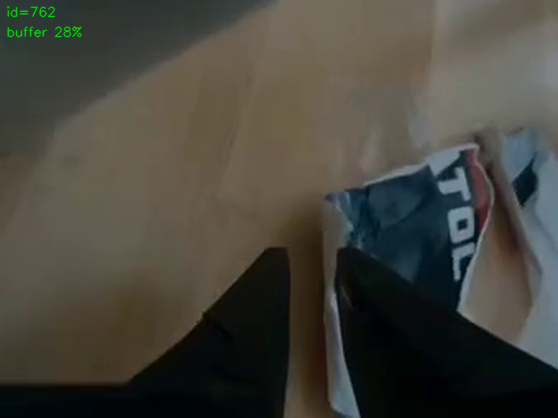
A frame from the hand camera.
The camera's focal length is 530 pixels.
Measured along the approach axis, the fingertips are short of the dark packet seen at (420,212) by 52 mm.
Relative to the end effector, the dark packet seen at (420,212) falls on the right.
